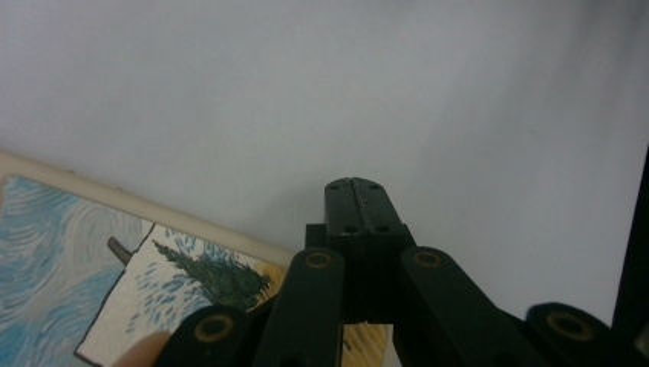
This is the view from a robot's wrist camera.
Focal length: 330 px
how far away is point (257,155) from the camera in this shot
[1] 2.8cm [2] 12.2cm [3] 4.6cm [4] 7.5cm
2

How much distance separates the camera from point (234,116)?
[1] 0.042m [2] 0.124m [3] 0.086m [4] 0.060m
2

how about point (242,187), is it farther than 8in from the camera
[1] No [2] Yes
1

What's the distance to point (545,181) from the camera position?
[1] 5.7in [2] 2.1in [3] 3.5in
1

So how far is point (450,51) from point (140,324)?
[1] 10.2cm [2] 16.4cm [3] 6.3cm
2

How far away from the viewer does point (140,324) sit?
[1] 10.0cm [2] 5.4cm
1

